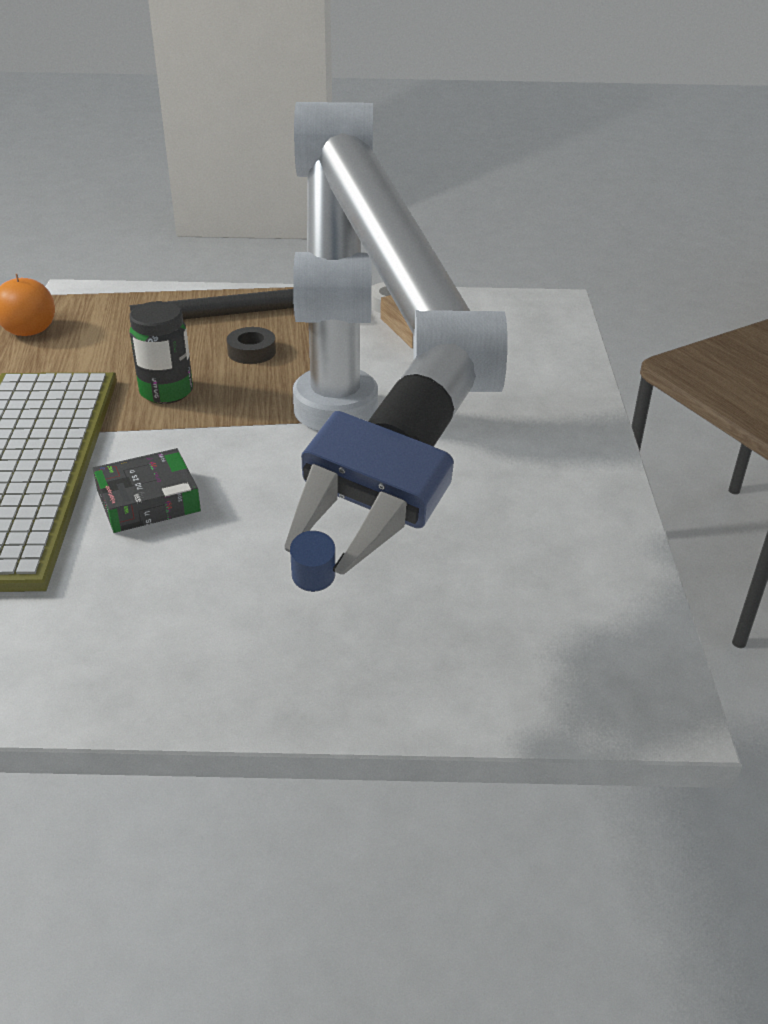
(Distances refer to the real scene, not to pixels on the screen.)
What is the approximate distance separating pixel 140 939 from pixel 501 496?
3.242 ft

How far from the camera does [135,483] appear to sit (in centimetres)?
95.7

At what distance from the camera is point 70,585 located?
88.6cm

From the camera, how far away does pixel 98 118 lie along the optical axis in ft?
15.420

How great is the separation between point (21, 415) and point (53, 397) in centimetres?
4.4

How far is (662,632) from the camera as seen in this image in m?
0.850

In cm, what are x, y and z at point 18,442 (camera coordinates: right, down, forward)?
(-37.4, -7.1, 102.9)

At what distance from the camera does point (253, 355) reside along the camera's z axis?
1.188 meters

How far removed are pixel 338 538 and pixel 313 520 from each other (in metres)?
0.193

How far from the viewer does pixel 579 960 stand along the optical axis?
151.9 cm

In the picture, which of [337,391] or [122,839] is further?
[122,839]

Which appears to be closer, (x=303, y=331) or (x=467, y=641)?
(x=467, y=641)

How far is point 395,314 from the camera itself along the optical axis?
1.248 meters

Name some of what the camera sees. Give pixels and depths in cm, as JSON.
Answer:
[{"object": "cylinder", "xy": [312, 561], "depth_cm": 70.8}, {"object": "box", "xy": [146, 490], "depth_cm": 94.9}]

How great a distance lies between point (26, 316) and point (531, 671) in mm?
763

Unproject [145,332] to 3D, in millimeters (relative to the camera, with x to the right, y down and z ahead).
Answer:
(-253, -190, 1065)

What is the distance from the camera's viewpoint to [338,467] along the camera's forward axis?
0.766m

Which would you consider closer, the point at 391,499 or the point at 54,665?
the point at 391,499
